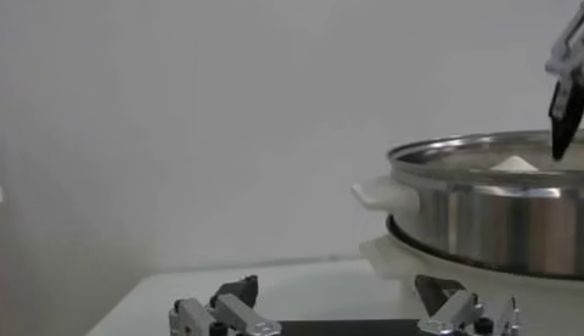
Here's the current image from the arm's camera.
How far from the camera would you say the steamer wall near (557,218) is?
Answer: Looks like 10.1 in.
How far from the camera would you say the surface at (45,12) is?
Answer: Looks like 27.1 in.
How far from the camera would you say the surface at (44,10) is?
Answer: Looks like 27.1 in.
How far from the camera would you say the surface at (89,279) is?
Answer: Looks like 30.3 in.
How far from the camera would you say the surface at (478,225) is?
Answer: Looks like 11.3 in.
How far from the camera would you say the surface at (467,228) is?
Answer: Looks like 11.5 in.
